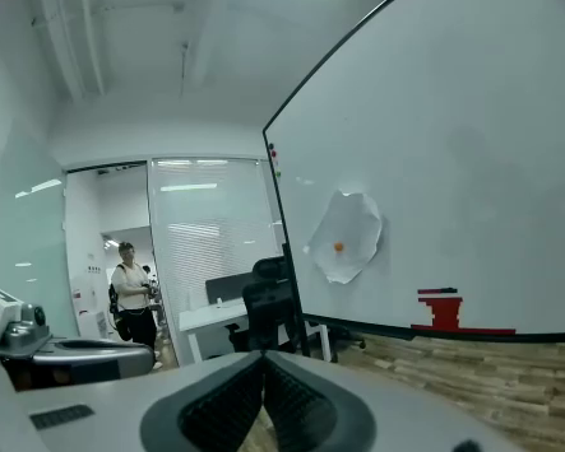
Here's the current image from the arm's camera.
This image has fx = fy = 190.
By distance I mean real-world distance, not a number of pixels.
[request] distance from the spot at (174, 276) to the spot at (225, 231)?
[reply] 71 cm.
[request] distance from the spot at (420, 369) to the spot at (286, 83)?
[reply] 394 cm.
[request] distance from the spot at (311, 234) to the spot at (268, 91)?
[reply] 306 cm.
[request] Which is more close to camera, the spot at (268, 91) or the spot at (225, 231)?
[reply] The spot at (225, 231).
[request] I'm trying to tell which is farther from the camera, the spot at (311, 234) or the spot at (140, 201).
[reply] The spot at (140, 201).
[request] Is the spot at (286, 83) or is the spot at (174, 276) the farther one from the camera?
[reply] The spot at (286, 83).
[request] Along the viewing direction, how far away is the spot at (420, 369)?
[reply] 114 cm.
